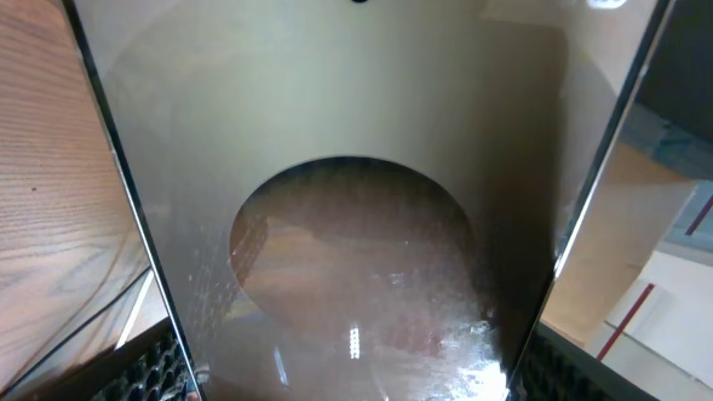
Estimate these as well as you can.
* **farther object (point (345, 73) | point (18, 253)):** point (18, 253)
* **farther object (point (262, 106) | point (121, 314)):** point (121, 314)
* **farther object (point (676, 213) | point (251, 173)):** point (676, 213)
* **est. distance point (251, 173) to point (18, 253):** 12.5 inches
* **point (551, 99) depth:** 2.5 inches
